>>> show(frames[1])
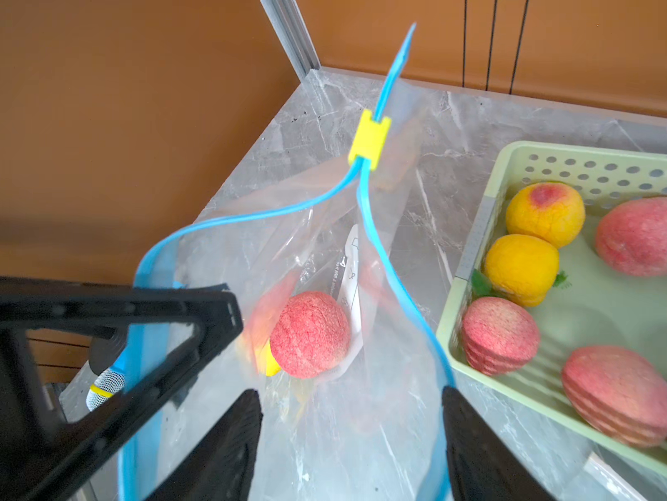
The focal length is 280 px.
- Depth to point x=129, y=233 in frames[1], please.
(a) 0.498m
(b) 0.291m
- (a) 0.498m
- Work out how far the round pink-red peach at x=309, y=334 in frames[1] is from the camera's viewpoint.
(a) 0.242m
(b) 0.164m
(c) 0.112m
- (a) 0.242m
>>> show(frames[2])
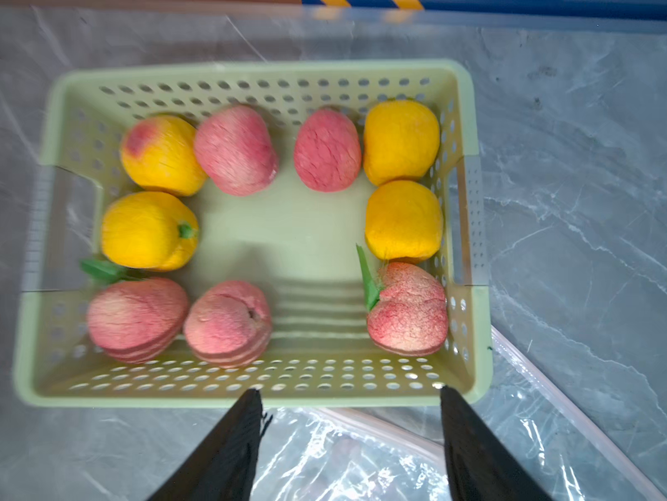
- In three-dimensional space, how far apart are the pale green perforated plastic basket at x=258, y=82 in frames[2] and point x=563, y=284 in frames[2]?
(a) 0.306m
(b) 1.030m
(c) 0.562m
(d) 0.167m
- (a) 0.306m
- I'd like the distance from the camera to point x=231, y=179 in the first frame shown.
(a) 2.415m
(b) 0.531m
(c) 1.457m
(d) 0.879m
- (b) 0.531m
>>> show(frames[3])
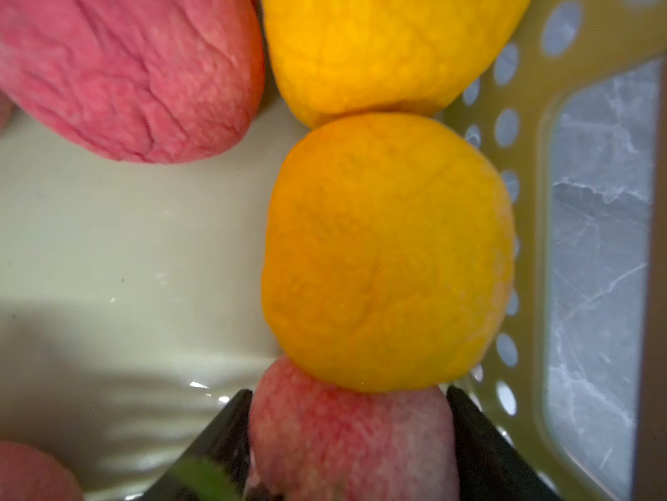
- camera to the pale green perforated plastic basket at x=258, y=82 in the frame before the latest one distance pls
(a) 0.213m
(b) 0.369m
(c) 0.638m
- (a) 0.213m
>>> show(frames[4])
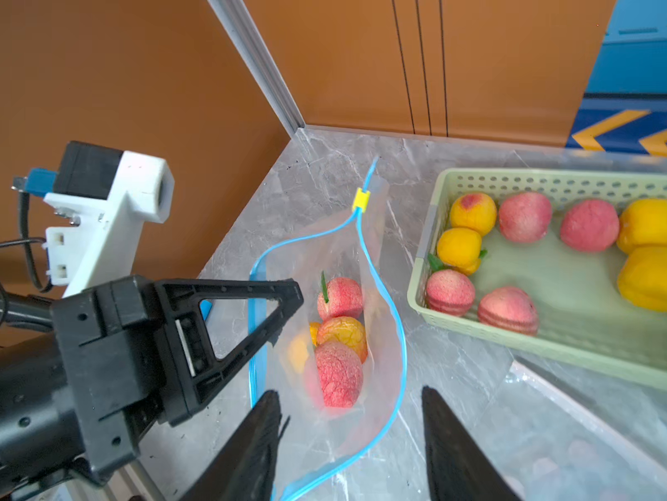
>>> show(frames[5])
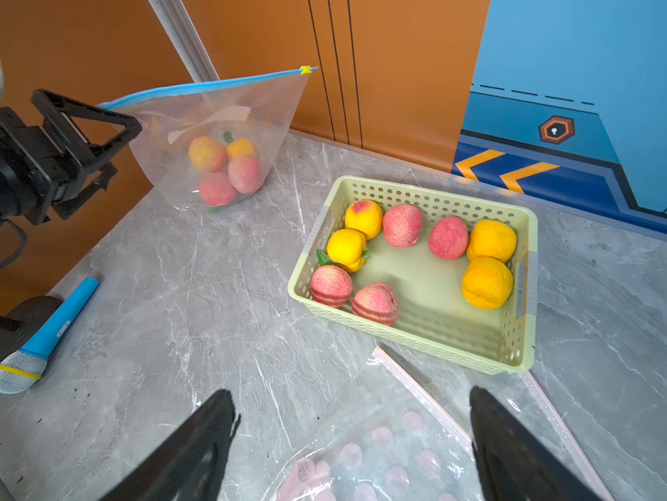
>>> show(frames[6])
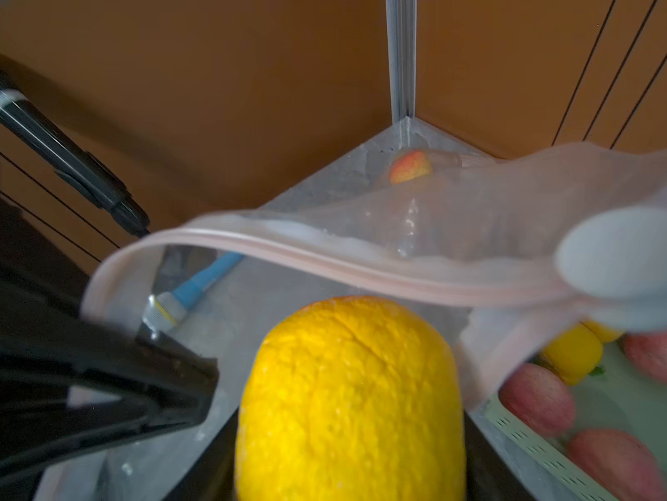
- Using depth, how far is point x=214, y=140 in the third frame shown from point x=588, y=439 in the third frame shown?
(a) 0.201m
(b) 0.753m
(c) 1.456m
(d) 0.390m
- (a) 0.201m
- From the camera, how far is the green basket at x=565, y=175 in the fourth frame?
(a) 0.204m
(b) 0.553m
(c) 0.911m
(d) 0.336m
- (d) 0.336m
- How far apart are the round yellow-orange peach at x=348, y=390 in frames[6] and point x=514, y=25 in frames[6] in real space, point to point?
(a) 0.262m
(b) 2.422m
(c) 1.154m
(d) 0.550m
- (d) 0.550m
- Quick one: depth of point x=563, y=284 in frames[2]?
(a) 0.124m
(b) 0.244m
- (b) 0.244m
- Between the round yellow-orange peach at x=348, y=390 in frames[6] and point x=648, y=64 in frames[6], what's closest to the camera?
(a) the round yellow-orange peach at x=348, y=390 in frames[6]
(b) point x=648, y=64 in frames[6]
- (a) the round yellow-orange peach at x=348, y=390 in frames[6]
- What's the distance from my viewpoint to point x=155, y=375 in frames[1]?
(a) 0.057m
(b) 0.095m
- (b) 0.095m
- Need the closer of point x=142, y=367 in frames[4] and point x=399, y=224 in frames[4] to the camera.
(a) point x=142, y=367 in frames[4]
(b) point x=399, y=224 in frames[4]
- (a) point x=142, y=367 in frames[4]
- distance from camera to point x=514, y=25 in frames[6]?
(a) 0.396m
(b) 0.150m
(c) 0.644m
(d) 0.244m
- (a) 0.396m
